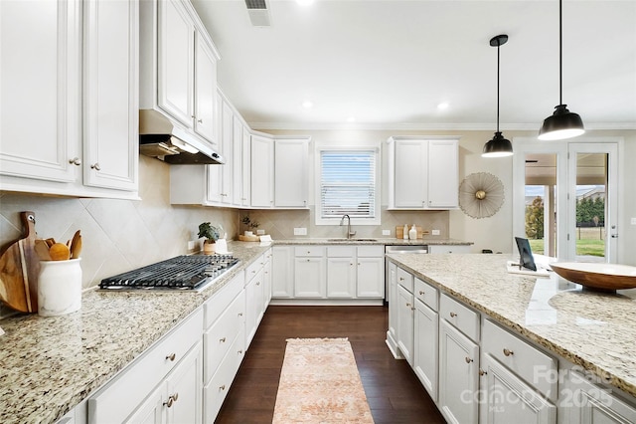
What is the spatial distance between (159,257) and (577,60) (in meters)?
4.13

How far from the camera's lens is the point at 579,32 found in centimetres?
227

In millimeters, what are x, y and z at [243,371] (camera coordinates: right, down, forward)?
(-601, 1295, 2266)

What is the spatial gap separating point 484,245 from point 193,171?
4442 mm

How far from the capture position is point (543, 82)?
3107 millimetres

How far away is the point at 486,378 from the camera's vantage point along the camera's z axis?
3.99ft

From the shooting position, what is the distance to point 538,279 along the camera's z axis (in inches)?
63.2

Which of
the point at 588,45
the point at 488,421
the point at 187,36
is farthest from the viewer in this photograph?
the point at 588,45

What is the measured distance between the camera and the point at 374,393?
1990mm

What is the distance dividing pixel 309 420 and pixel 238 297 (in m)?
0.92

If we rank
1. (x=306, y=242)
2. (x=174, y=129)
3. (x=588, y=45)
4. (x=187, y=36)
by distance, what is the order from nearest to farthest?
(x=174, y=129), (x=187, y=36), (x=588, y=45), (x=306, y=242)

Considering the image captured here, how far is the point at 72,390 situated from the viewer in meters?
0.60

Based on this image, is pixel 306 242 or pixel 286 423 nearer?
pixel 286 423

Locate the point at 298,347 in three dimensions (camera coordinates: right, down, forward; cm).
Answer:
(-18, 129, 265)

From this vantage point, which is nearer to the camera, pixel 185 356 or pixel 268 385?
pixel 185 356

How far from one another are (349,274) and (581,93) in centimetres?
368

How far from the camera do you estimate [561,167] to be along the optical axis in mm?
4570

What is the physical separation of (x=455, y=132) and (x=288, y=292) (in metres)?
3.64

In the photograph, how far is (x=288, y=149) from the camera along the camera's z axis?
4211 millimetres

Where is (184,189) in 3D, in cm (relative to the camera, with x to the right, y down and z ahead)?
(-110, -18, 229)

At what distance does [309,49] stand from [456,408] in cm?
278

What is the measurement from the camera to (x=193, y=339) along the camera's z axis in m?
1.27

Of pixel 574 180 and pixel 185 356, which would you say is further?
pixel 574 180
